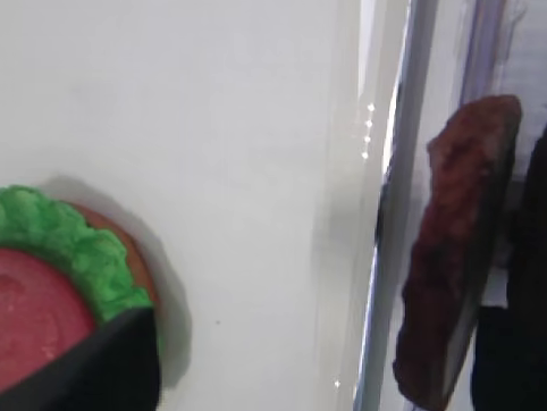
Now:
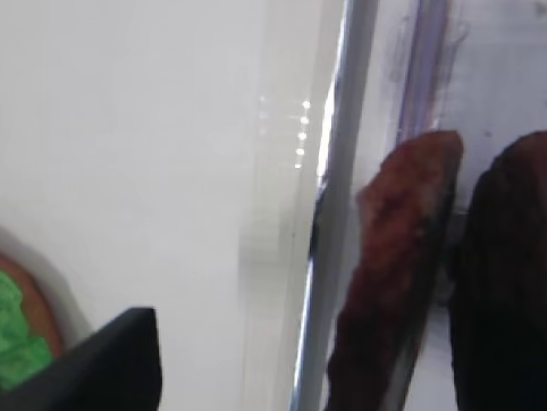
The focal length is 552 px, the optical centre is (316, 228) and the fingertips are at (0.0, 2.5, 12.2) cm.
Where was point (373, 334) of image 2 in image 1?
[444, 259]
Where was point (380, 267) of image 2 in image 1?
[450, 202]
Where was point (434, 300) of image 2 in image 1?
[494, 262]
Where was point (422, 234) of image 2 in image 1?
[487, 173]
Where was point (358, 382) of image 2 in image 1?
[430, 301]
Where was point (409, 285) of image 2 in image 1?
[475, 218]
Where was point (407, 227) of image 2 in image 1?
[473, 168]
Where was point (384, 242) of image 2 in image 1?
[452, 180]
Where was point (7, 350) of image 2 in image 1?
[113, 299]
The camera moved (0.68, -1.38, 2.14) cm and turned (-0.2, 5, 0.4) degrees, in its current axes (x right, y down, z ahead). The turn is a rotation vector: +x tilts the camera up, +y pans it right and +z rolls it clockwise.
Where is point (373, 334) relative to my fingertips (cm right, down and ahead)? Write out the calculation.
Same point in image 1: (444, 259)
Lens distortion: small
Without the rotation = (444, 259) rotated by (0.2, -5, -0.4) degrees = (394, 256)
Disparity in y = 256 − 334 = -78 px
Pixels from centre = 256 − 228 = 28 px
Depth = (focal length × move down − pixels from centre × move ahead) / disparity = (552 × (-1.38) − 28 × 2.14) / (-78) = (-761.76 − 59.92) / (-78) = -821.68 / (-78) = 10.5 cm
Right of the camera = (x − centre x) × depth / focal length = (373 − 316) × 10.5 / 552 = 1.1 cm
Down from the camera = (y − centre y) × depth / focal length = (334 − 228) × 10.5 / 552 = 2.0 cm
From the fingertips = (right, down, depth) − fingertips = (1.1, 2.0, 10.5) − (0.0, 2.5, 12.2) = (1.1, -0.5, -1.7) cm
Is that point where the fingertips would close? maybe
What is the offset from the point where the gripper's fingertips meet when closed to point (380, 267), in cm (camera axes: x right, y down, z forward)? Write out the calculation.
Same point in image 1: (450, 202)
Lens distortion: small
Without the rotation = (450, 202) rotated by (0.2, -5, -0.4) degrees = (400, 200)
Disparity in y = 200 − 267 = -67 px
Pixels from centre = 200 − 228 = -28 px
Depth = (focal length × move down − pixels from centre × move ahead) / disparity = (552 × (-1.38) − (-28) × 2.14) / (-67) = (-761.76 − (-59.92)) / (-67) = -701.84 / (-67) = 10.5 cm
Right of the camera = (x − centre x) × depth / focal length = (380 − 316) × 10.5 / 552 = 1.2 cm
Down from the camera = (y − centre y) × depth / focal length = (267 − 228) × 10.5 / 552 = 0.7 cm
From the fingertips = (right, down, depth) − fingertips = (1.2, 0.7, 10.5) − (0.0, 2.5, 12.2) = (1.2, -1.8, -1.7) cm
Is that point where the fingertips would close? no
